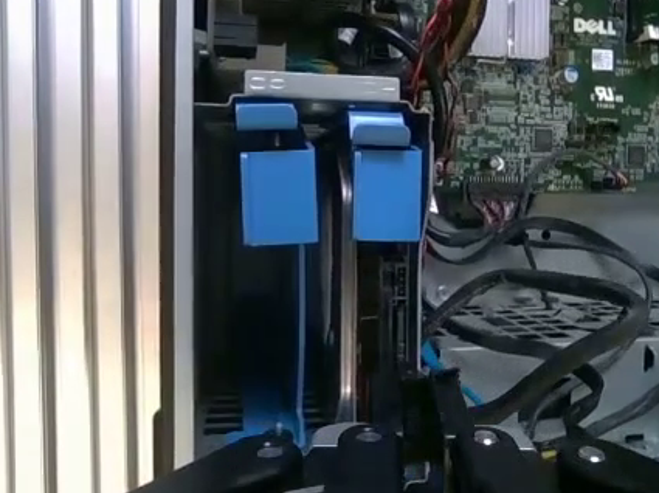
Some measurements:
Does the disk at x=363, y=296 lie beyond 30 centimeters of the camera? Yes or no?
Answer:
No
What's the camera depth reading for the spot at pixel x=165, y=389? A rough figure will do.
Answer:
Around 16 centimeters
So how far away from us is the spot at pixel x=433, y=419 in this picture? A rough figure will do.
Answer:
Around 13 centimeters
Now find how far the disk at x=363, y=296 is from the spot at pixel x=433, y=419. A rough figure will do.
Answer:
Around 6 centimeters
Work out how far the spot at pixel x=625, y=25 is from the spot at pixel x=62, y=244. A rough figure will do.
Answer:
Around 32 centimeters
